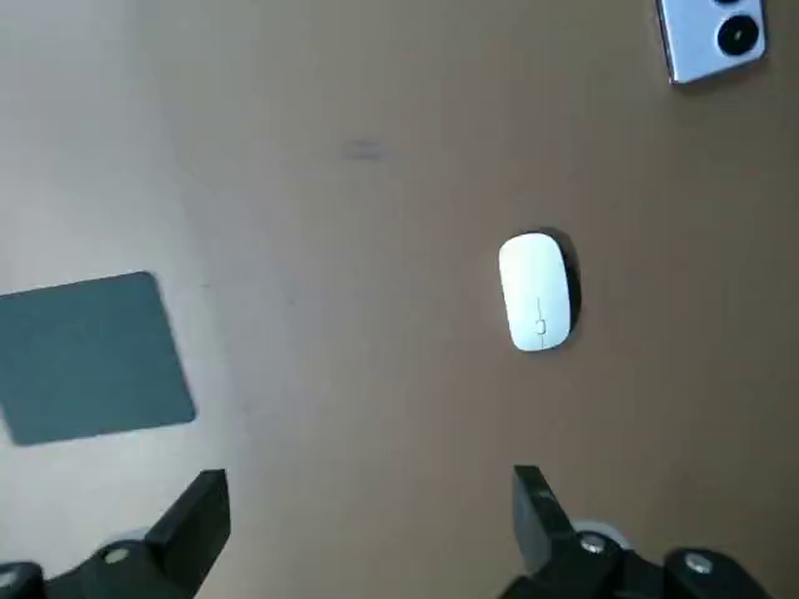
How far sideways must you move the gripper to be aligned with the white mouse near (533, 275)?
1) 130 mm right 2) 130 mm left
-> 1)
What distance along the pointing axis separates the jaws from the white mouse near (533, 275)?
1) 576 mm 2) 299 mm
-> 2)
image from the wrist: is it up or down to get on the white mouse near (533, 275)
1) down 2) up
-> 2)
